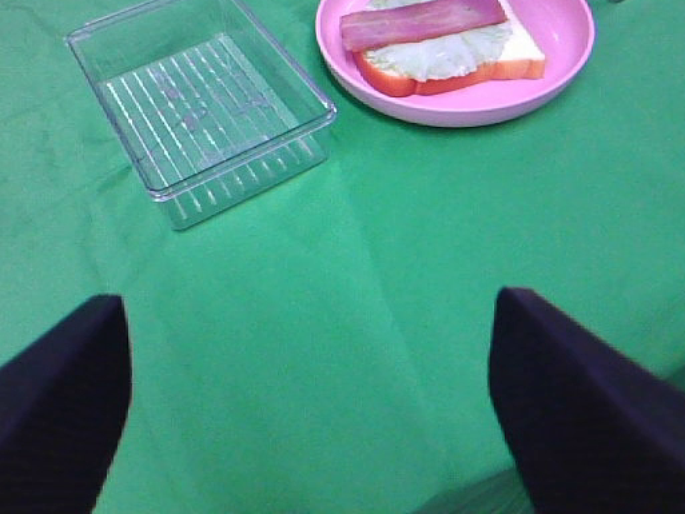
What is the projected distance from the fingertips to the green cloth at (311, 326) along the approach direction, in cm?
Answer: The approach-axis offset between the TCP and the green cloth at (311, 326) is 22.6 cm.
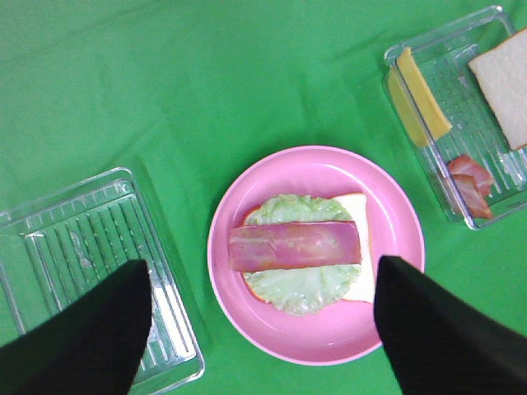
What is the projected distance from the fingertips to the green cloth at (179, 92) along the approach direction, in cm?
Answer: The approach-axis offset between the TCP and the green cloth at (179, 92) is 34.0 cm.
